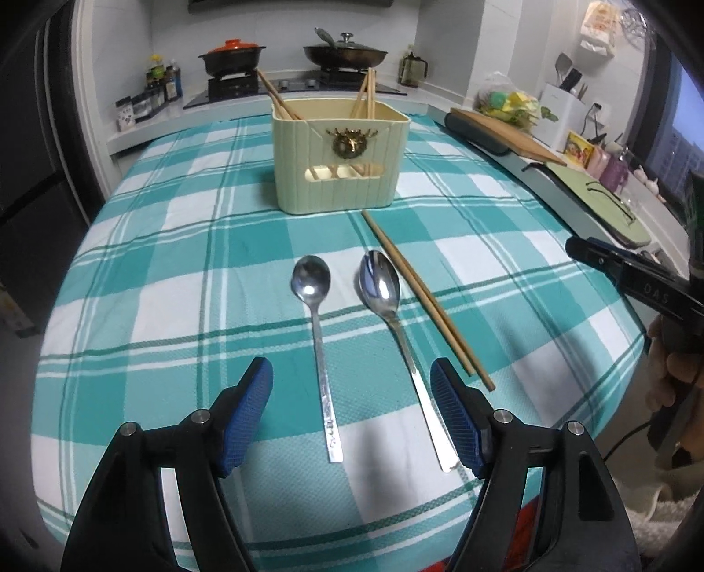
**What's the extra depth of the teal-and-white checked cloth @ [185, 246] beyond the smaller spoon @ [317, 333]? A rough figure will do. Reply in plain English.**
by 5 cm

**how much behind the larger spoon @ [380, 288] is the cream utensil holder @ [338, 155]
A rough figure will do. Reply in plain English.**
Estimated 4 cm.

**I need to know if point [545, 218] is closer than 20 cm to the camera. Yes or no?**
no

**Find which of point [548, 127] and point [377, 516] lies farther from the camera. Reply in plain English.**
Farther: point [548, 127]

**Taking depth into account, what's the distance between the teal-and-white checked cloth @ [185, 246] and point [545, 218]? A rough figure will do. Reply in plain English.**
Estimated: 59 cm.

**Of the two, point [467, 261] and point [262, 383], which is closest to the camera? Reply in plain English.**
Point [262, 383], I think.

**Could you check if point [395, 397] is closer to the camera than 10 cm? Yes or no?**
no

